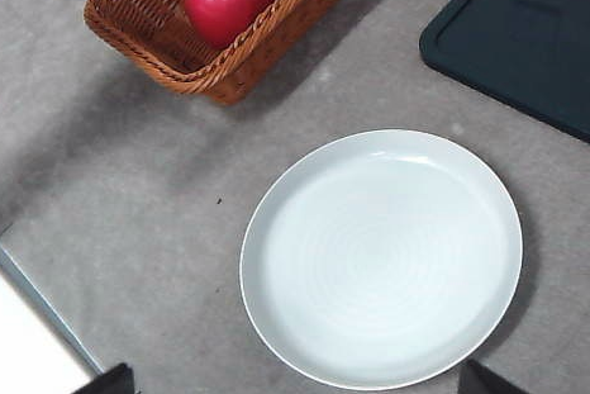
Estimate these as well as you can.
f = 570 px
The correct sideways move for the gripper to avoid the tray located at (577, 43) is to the left.
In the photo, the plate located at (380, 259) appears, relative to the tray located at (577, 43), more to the left.
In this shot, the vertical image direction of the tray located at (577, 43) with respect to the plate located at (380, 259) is up.
